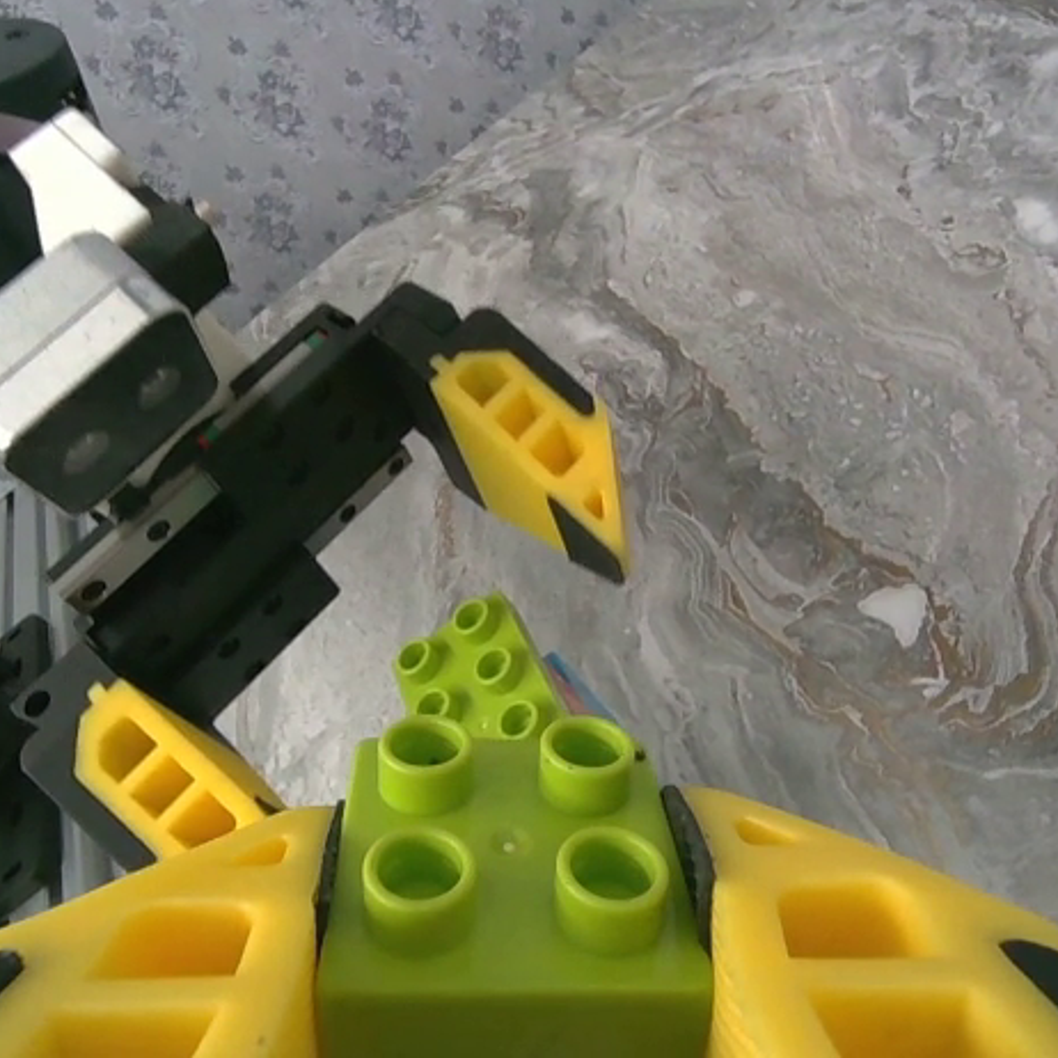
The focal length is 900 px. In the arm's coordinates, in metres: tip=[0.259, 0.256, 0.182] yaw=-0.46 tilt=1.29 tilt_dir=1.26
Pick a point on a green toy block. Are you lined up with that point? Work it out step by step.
Green toy block: at (509, 908)
Spot straight below the gripper: (505, 847)
Error right in the image ≈ 0.007 m
Error up in the image ≈ -0.012 m
Image right, in the arm's axes = (cos(yaw), sin(yaw)) = (cos(-0.46), sin(-0.46)) = (0.896, -0.444)
Image up, in the arm's axes = (-sin(yaw), cos(yaw)) = (0.444, 0.896)
Move = error right * image right + error up * image up = 0.007 * (0.896, -0.444) + (-0.012) * (0.444, 0.896) = (0.001, -0.014) m
New position = tip + move = (0.259, 0.256) + (0.001, -0.014) = (0.260, 0.242) m
Distance to move = sqrt(0.001^2 + (-0.014)^2) = 0.014 m
Lined up (within 0.02 m)? 0.014 < 0.02, so yes
